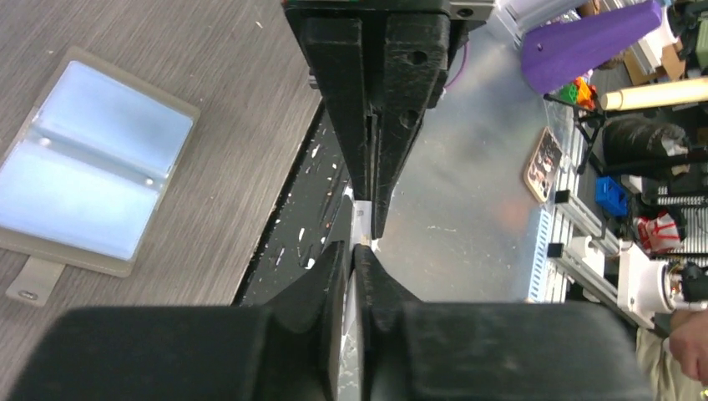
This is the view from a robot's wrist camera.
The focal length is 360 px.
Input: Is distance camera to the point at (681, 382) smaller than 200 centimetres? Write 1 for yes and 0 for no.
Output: 1
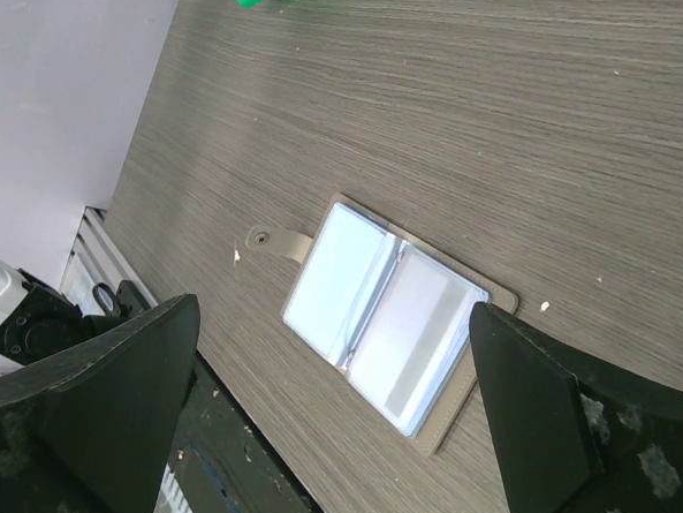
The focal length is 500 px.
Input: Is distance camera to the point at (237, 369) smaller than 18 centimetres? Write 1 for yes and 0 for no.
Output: 0
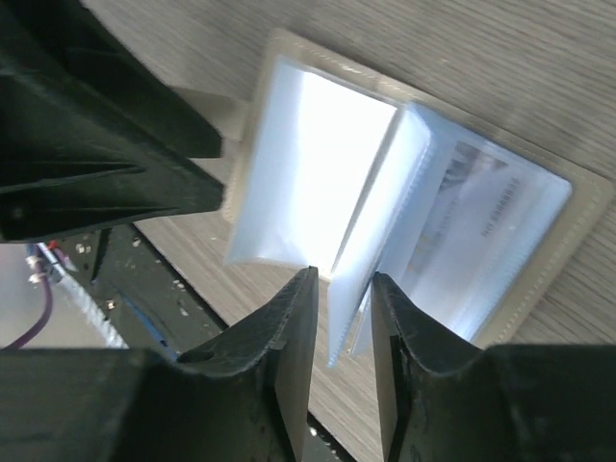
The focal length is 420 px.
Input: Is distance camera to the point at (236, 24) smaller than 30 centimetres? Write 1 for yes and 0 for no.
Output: 1
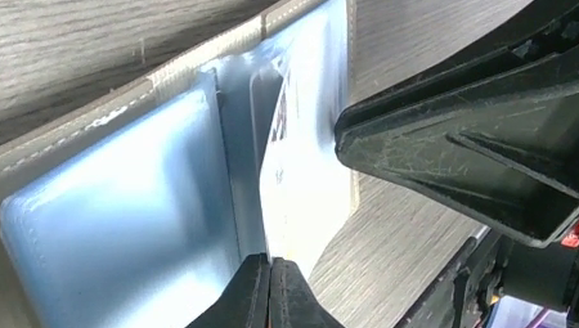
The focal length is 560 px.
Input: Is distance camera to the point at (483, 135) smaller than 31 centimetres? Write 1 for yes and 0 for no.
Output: 1
